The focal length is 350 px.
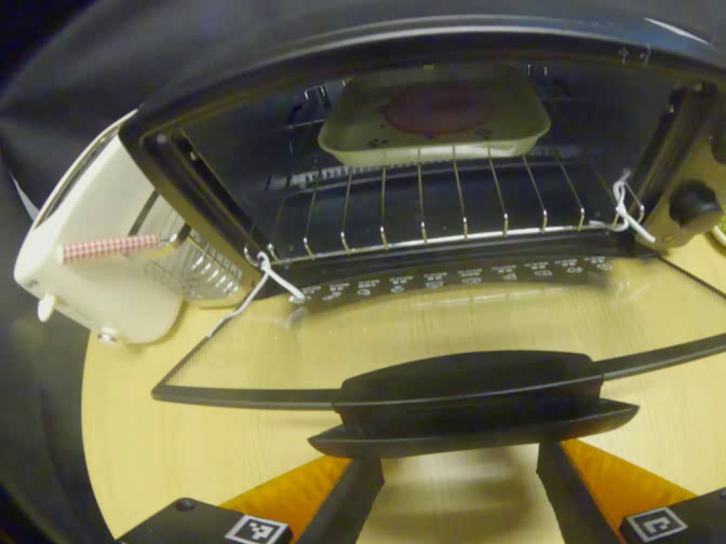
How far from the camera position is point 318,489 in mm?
99

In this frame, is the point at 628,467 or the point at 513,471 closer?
the point at 628,467

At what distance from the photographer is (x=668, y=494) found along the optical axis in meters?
0.052

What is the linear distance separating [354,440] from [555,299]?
0.173m

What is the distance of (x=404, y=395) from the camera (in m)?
0.095

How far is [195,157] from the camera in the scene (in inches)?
6.32

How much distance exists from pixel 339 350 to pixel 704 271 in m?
0.296

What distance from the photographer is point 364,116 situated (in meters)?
0.278

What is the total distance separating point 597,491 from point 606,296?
0.551 ft

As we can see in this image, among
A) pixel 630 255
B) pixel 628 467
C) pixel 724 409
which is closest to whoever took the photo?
pixel 628 467

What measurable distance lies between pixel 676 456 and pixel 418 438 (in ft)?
0.598

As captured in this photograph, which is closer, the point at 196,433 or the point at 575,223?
the point at 575,223

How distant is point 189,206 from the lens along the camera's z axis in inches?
6.86

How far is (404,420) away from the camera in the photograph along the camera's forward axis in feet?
0.320

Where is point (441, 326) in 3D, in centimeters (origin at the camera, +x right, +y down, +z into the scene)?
(5.0, 4.0, 21.8)

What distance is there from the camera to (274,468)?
0.629 ft

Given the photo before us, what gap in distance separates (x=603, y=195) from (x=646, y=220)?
0.116 feet

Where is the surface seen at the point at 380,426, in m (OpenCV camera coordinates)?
(0.003, 0.056, 0.101)

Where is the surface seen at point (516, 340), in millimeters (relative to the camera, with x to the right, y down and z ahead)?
(95, 49, 196)

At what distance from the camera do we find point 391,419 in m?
0.099

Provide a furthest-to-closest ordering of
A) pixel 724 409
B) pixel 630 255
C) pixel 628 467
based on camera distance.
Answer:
pixel 630 255 > pixel 724 409 > pixel 628 467

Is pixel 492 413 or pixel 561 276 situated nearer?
pixel 492 413

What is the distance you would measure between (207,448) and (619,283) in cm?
33.9
